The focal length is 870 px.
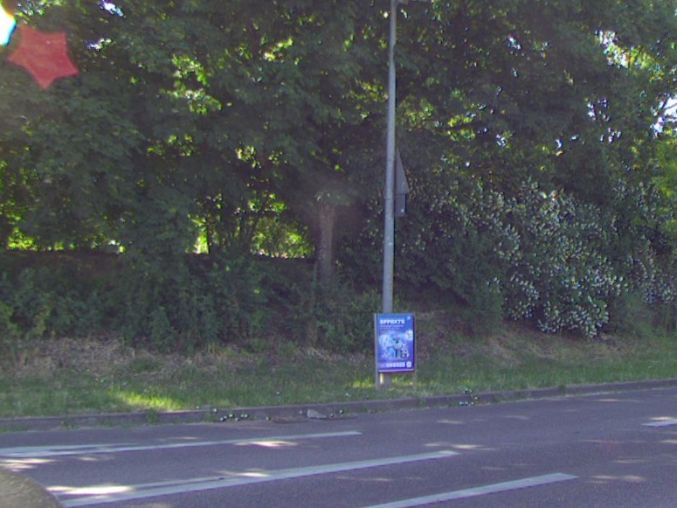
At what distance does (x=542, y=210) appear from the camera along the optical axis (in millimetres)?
21654

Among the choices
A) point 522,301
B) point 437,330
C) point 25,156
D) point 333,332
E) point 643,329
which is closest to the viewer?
point 25,156

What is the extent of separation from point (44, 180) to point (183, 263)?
347 centimetres

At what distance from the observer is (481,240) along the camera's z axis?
19601 millimetres

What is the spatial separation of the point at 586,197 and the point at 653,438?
15886 mm

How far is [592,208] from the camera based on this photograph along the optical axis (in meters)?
23.7

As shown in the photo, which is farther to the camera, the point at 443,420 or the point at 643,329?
the point at 643,329

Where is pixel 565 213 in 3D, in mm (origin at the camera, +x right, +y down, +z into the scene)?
(6459, -1089, 24211)

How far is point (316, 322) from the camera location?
1579cm

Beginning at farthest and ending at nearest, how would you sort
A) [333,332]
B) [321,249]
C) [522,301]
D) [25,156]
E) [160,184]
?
[522,301]
[321,249]
[333,332]
[160,184]
[25,156]

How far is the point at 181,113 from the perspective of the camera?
1322 cm

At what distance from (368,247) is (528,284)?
391 cm

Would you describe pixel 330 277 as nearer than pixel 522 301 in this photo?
Yes

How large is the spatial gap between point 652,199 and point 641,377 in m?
11.4

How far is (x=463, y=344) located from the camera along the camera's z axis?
17.6 m

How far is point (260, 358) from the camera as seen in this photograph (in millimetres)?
14887

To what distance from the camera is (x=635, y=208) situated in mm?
24961

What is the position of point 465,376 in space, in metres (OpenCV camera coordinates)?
(2.18, 2.00, 14.58)

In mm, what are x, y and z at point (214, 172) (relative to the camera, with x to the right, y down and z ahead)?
(-2038, -1280, 14681)

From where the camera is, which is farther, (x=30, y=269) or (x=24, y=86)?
(x=30, y=269)

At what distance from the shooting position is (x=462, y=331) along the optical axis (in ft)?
59.6

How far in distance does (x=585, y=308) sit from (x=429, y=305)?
12.5 feet

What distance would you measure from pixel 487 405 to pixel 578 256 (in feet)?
32.8
